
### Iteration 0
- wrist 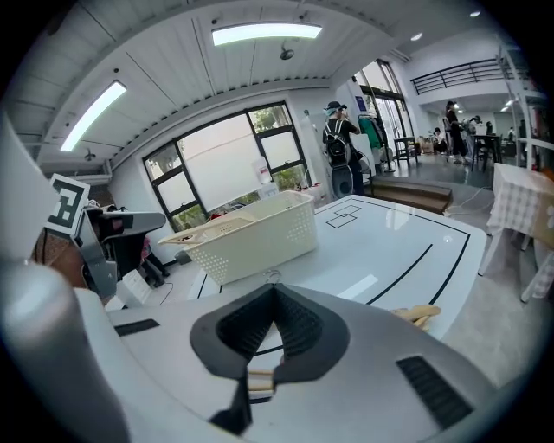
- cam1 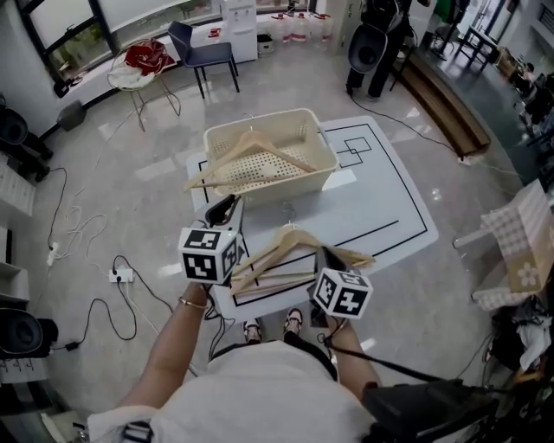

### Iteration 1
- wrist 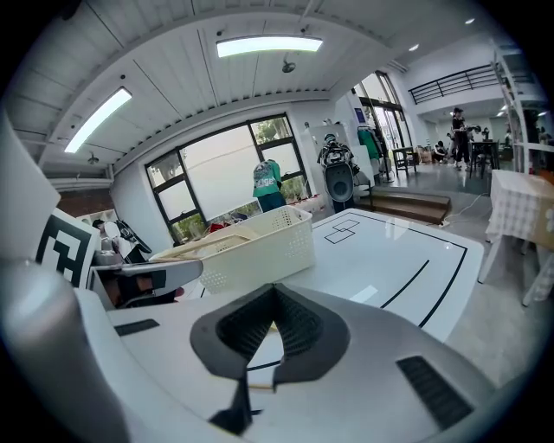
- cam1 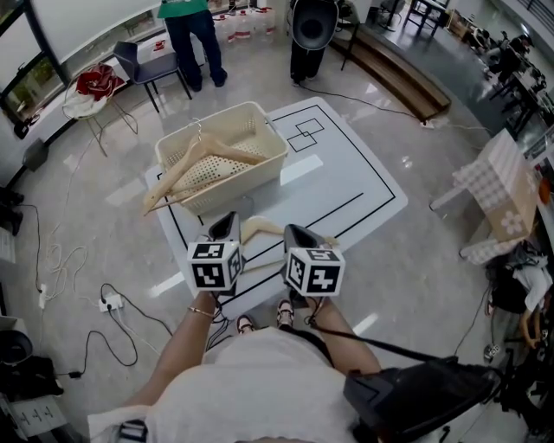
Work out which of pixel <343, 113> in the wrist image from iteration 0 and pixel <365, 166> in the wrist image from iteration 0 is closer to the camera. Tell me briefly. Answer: Pixel <343, 113> in the wrist image from iteration 0, I think.
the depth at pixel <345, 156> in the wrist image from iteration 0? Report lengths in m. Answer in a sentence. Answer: It's roughly 1.40 m from the lens.
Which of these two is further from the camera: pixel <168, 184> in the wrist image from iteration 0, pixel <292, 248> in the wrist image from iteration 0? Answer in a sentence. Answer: I'd go with pixel <168, 184> in the wrist image from iteration 0.
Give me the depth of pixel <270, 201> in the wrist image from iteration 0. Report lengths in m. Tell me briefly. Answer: Around 0.52 m.
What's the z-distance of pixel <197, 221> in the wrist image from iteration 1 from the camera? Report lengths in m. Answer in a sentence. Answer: It's about 2.81 m away.
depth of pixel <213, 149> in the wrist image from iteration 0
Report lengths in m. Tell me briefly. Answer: About 2.53 m.
